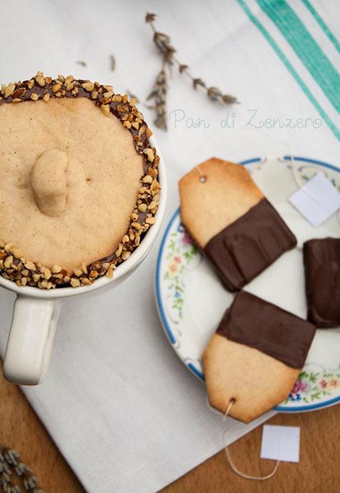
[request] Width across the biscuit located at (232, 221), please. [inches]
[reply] 1.7 in
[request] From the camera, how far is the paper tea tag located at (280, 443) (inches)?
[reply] 19.1 in
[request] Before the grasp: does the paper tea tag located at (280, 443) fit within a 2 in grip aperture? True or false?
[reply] true
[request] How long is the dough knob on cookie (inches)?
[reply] 1.1 in
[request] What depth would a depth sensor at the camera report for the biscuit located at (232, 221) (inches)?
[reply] 18.7 in
